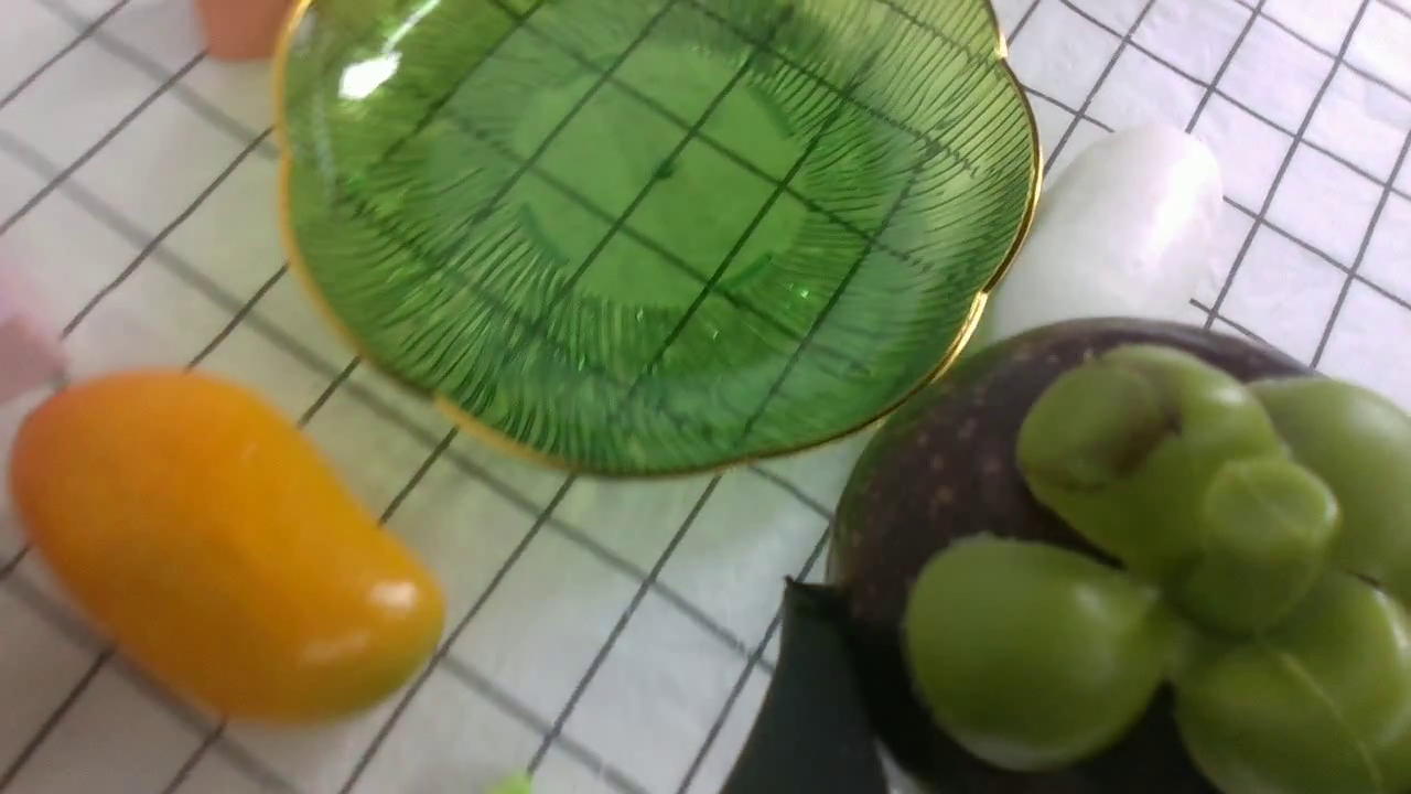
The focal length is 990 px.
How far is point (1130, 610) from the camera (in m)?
0.085
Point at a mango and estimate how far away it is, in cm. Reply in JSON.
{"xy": [208, 540], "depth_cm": 26.1}
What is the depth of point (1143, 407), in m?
0.087
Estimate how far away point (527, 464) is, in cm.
33.2
